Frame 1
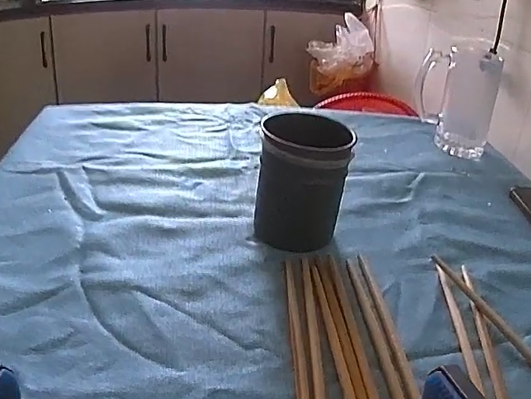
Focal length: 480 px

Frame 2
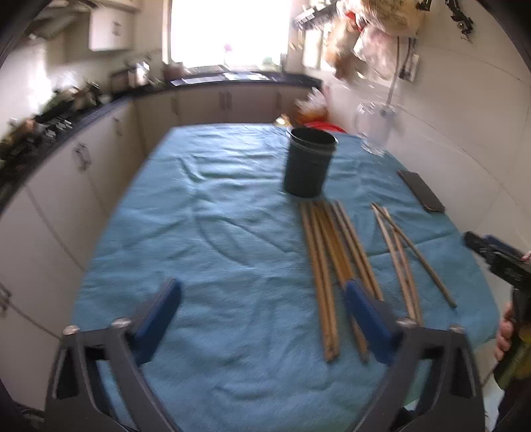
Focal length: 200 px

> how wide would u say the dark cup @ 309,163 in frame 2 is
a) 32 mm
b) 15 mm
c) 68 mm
c
